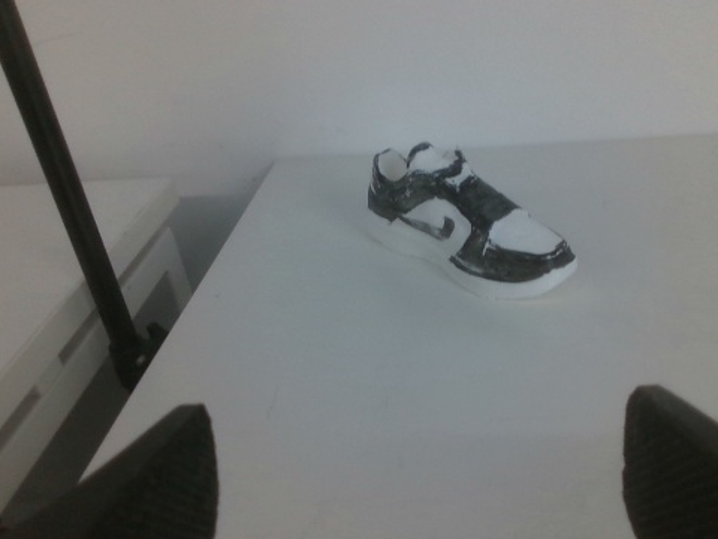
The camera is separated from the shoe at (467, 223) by 42.0 centimeters.
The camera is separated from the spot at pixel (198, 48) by 62.9 centimeters.
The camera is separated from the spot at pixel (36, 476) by 45.7 centimeters.
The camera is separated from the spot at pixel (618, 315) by 39.0 centimeters.
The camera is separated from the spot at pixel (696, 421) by 9.8 centimeters.
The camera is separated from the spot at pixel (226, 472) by 32.6 centimeters.
